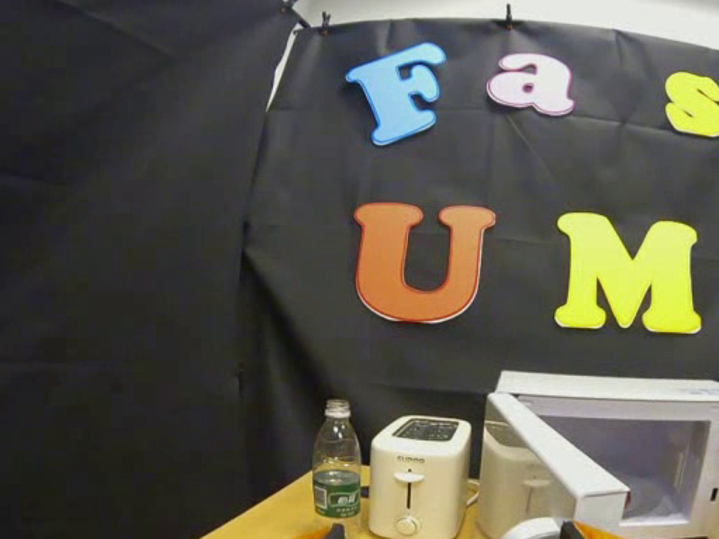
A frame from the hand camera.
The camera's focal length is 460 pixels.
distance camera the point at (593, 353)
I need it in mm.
around 814 millimetres

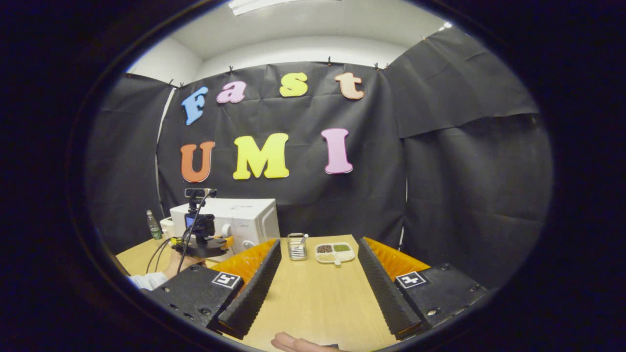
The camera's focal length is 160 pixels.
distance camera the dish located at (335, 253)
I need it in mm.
around 579 millimetres

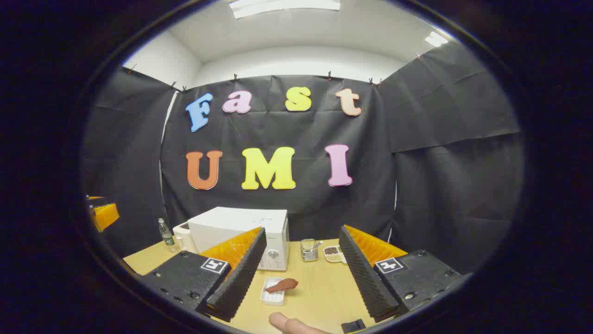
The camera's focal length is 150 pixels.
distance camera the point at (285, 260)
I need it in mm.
around 496 millimetres

